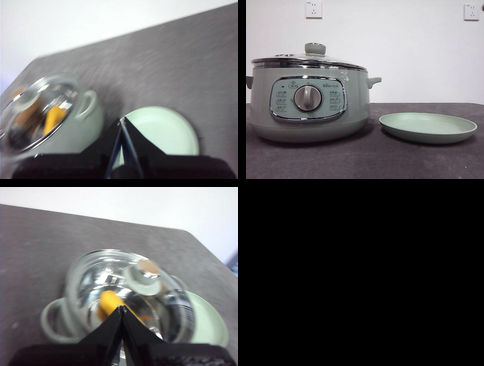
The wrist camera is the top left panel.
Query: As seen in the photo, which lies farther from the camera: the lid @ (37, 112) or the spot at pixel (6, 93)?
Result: spot at pixel (6, 93)
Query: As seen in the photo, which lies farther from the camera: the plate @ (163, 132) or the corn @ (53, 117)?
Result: corn
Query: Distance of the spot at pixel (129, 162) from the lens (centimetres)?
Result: 9.5
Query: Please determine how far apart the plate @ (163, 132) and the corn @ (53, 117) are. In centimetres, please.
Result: 28.3
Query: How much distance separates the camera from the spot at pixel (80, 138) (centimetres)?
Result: 37.1
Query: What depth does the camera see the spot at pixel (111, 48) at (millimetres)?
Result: 768
